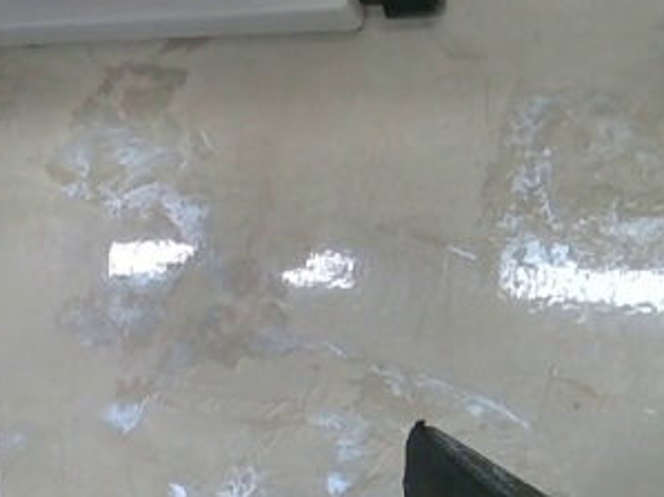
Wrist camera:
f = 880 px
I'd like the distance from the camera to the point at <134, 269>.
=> Roughly 0.422 meters.
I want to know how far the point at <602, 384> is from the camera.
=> Roughly 0.351 meters.
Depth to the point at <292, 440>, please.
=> Roughly 0.383 meters.
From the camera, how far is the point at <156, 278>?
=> Roughly 0.417 meters.
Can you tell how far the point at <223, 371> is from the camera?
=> Roughly 0.398 meters.
